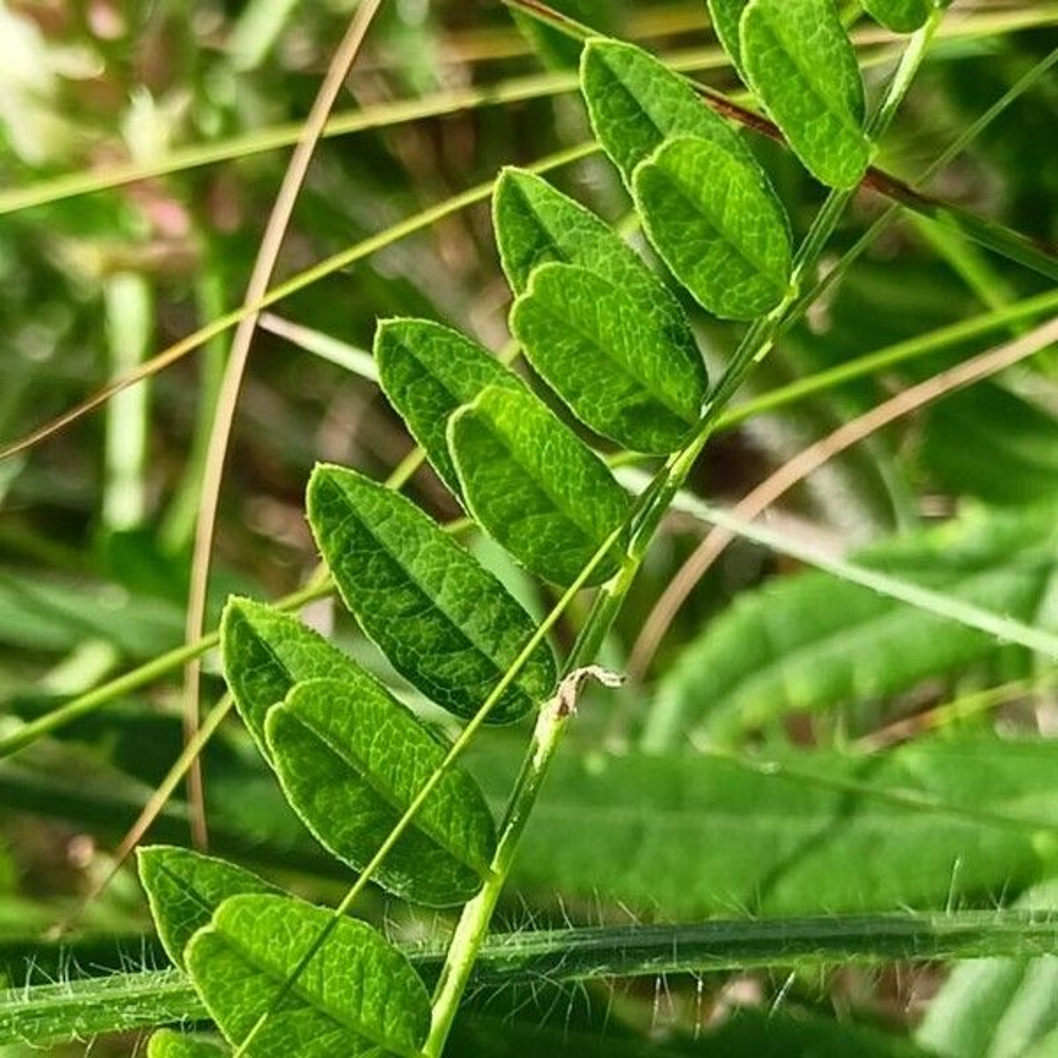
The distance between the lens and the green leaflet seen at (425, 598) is fourteen centimetres.
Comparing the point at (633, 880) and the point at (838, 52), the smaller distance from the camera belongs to the point at (838, 52).
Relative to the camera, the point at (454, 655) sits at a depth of fourteen centimetres.
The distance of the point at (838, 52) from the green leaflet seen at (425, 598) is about three centimetres.
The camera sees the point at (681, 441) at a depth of fourteen centimetres.
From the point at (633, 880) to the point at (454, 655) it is four centimetres.
